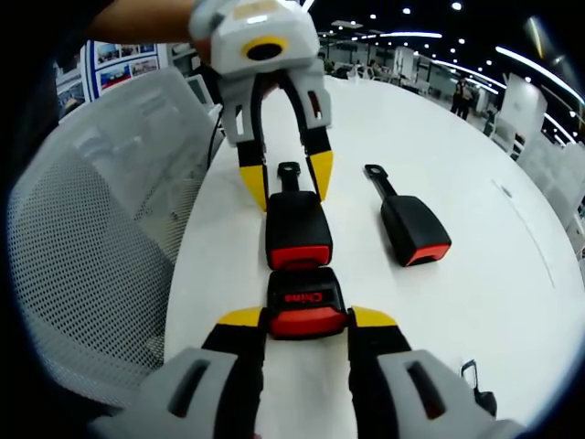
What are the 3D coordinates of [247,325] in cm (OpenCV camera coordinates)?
(-2.5, 4.9, 8.1)

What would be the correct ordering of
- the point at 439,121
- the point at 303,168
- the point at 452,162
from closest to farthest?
the point at 303,168 → the point at 452,162 → the point at 439,121

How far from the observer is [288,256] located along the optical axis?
13.1cm

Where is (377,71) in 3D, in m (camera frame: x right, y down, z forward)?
(2.027, -3.921, 3.552)

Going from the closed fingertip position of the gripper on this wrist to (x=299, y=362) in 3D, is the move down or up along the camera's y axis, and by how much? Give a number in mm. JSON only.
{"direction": "down", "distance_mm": 30}

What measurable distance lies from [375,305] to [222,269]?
126mm

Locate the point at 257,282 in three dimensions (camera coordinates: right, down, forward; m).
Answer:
(-0.032, 0.046, 0.143)

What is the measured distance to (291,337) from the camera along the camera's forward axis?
0.10 metres

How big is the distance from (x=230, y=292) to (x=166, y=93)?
0.32 meters

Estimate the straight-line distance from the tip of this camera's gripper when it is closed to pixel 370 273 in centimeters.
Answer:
6.2

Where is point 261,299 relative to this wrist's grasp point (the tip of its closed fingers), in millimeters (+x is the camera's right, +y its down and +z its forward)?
(-31, -5, 8)

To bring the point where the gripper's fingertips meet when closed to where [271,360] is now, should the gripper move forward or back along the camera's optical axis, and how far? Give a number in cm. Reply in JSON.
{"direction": "back", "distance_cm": 2.2}

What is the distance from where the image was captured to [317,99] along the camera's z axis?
0.14 metres

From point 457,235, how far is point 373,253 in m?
0.12

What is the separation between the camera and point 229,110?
0.14 m

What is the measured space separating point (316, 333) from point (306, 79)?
0.616 feet

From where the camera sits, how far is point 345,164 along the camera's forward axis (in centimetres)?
25.5

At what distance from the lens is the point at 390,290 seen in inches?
5.36

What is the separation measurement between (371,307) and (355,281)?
1.00 inches

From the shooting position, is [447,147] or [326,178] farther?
[447,147]

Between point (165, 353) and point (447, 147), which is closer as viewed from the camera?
point (165, 353)

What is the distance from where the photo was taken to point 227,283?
141 millimetres

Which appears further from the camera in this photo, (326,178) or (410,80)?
(410,80)

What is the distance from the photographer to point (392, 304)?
129 millimetres

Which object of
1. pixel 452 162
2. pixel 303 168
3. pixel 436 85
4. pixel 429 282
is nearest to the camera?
pixel 429 282

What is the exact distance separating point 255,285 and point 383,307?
0.329ft

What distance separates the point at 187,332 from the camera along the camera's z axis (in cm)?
11.1
